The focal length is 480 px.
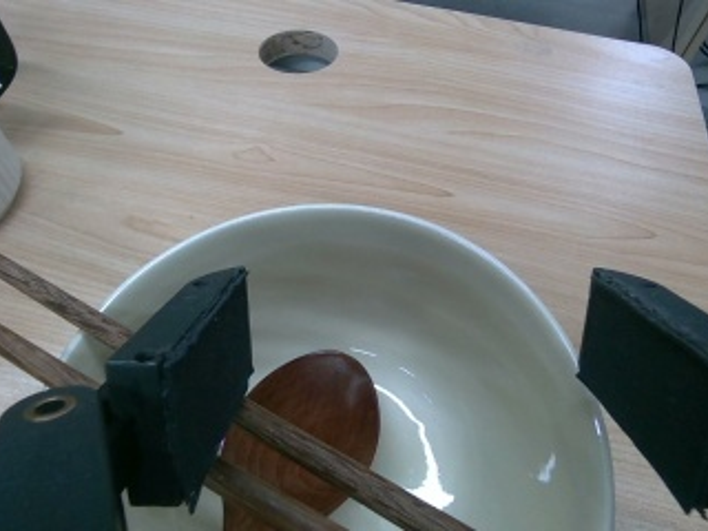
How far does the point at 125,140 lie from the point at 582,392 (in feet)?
0.807

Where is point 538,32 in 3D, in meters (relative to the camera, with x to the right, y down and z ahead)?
(0.127, -0.161, 0.324)

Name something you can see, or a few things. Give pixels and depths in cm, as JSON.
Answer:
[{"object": "cream bowl", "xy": [461, 277], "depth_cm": 13.3}, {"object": "brown wooden spoon", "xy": [310, 399], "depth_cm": 14.8}]

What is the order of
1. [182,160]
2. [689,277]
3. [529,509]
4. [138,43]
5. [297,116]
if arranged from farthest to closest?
[138,43] → [297,116] → [182,160] → [689,277] → [529,509]

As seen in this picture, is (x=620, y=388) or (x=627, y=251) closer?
(x=620, y=388)

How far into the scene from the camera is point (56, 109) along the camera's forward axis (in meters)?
0.268

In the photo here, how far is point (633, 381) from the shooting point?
2.99 inches

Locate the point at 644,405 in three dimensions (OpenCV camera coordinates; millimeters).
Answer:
(46, 22, 74)

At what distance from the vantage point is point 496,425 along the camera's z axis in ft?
0.443

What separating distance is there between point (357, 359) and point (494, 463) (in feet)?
0.173

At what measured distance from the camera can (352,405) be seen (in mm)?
147

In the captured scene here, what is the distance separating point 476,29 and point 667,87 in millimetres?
127

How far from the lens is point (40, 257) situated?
210 mm

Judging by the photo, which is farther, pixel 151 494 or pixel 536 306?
pixel 536 306

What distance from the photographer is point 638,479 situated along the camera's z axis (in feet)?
0.519

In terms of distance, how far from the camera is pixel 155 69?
0.291 m

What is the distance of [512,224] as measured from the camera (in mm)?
224

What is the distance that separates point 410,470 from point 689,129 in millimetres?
253
